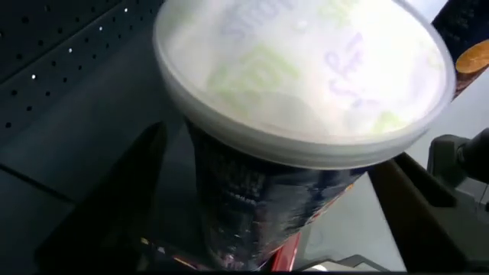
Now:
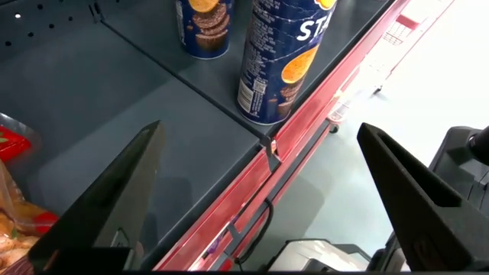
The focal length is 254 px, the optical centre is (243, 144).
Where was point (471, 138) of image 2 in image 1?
[459, 150]
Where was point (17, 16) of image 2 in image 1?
out of view
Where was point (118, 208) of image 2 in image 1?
on the gripper
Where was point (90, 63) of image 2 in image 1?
out of view
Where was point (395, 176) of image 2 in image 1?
on the gripper
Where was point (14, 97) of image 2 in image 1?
out of view
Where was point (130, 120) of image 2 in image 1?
out of view
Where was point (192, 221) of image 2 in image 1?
out of view
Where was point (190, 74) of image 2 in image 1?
hidden
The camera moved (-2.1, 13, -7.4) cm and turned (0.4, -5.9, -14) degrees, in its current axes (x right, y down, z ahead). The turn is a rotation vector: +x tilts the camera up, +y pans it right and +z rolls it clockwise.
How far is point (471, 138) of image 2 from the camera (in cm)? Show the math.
Match in image 1: (459, 150)
Lens distortion: small
With the camera's turn undone = (459, 150) rotated by (-0.4, 5.9, 14) degrees = (499, 213)
Disparity in y = 213 - 138 = 75 px
Pixels from centre = 213 - 144 = 69 px
Depth = (focal length * move down - pixels from centre * move ahead) / disparity = (254 * 13 - 69 * (-7.4)) / 75 = (3302 - (-510.6)) / 75 = 3812.6 / 75 = 50.8 cm
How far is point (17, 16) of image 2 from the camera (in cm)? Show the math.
Match in image 1: out of view, so can't triangulate
Depth ≈ 28.6 cm
